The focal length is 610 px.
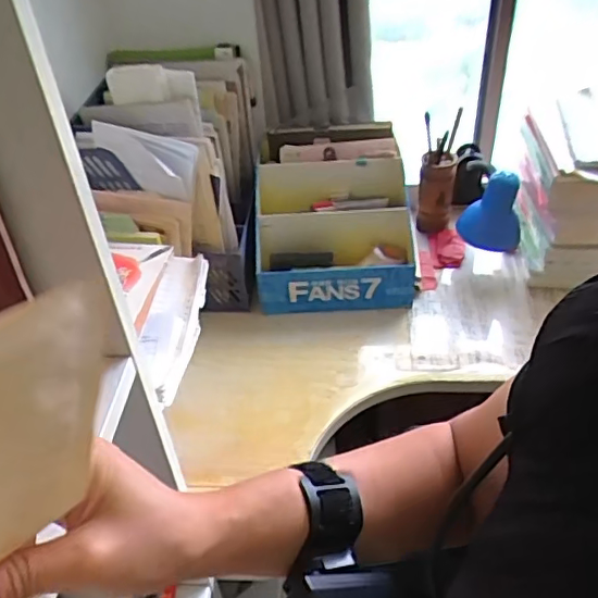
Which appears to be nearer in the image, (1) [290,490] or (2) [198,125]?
(1) [290,490]

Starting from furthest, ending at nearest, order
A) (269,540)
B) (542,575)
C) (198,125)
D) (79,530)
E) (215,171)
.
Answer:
(198,125), (215,171), (269,540), (79,530), (542,575)

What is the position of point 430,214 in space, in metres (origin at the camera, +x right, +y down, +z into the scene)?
(0.258, -0.166, 1.199)

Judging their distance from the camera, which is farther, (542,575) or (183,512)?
(183,512)

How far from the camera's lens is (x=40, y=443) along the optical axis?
22.3 cm

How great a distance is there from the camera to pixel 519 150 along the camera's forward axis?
1452mm

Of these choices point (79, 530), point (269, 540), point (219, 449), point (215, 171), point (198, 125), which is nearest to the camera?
point (79, 530)

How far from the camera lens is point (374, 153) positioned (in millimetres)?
1118

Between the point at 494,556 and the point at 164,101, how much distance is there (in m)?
0.882

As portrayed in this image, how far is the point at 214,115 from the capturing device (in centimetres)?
104.4

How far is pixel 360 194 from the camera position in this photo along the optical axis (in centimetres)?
113.0

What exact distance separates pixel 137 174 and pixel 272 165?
282 millimetres

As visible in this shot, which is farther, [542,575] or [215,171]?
[215,171]

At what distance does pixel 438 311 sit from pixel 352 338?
0.538 ft

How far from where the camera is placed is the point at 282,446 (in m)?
0.845

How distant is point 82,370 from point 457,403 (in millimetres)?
802

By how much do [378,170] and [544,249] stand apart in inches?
12.85

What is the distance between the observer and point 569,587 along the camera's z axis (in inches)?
8.64

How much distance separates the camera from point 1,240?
0.378 metres

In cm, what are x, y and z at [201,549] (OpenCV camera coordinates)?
(-4.8, 12.3, 29.8)

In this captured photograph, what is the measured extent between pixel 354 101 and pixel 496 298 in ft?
1.577

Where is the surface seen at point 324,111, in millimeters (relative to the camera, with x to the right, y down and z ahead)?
(50, -364, 1181)

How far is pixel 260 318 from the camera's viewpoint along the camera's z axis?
3.500ft
